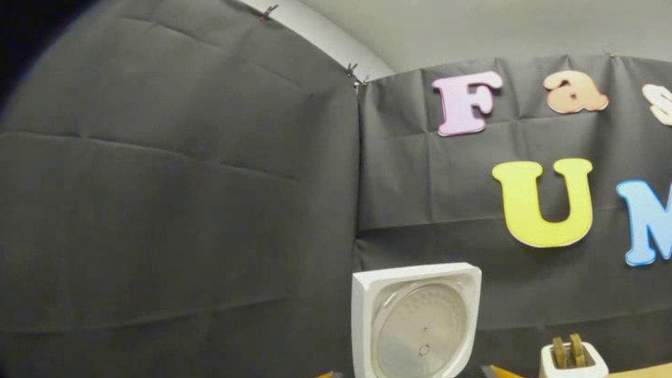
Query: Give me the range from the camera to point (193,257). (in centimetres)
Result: Looks like 63.9 cm.
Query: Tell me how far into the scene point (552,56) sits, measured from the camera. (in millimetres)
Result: 910 mm or so.
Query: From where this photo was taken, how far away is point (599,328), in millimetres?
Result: Depth: 525 mm.
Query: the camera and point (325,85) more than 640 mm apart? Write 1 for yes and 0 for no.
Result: 1
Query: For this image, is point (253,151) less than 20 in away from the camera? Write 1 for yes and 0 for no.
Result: 0
